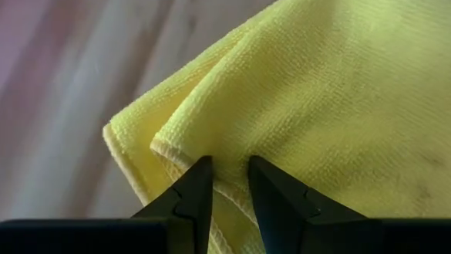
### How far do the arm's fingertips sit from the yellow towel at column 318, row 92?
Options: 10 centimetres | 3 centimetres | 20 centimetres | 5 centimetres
5 centimetres

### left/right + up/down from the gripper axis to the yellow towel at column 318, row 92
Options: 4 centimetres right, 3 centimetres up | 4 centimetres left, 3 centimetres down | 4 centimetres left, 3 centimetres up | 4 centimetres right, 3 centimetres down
4 centimetres right, 3 centimetres up

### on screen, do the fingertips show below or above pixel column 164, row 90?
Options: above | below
below

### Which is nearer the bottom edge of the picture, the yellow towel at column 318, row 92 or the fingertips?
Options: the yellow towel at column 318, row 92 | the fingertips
the fingertips

